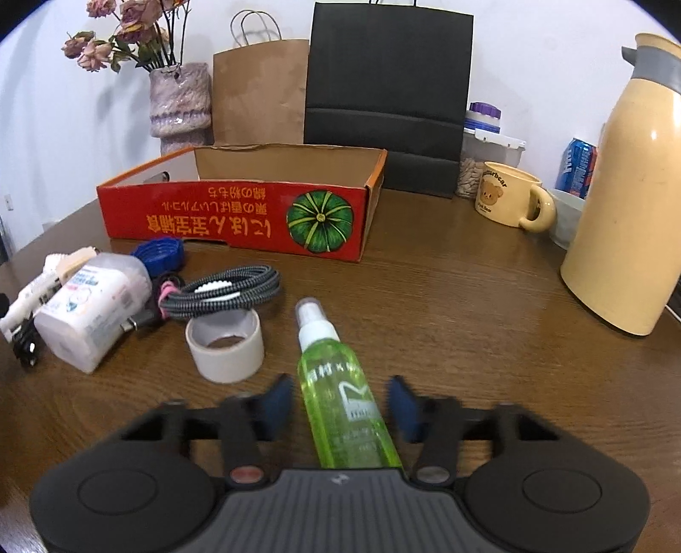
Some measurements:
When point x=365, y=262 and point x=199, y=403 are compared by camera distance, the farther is point x=365, y=262.
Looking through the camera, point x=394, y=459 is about 113 mm away.
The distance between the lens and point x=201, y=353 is 159 mm.
